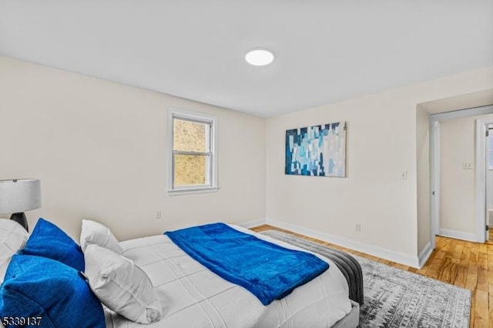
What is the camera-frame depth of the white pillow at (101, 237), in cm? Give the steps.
Opposite edges: (79, 244), (120, 244)
Real span across the line of sight ≈ 30.6 cm
Span in pixels = 120 - 79 = 41 px
Focal length ≈ 230 px
Distance from the camera = focal length · real span / span in pixels = 230 · 30.6 / 41 = 171.7 cm
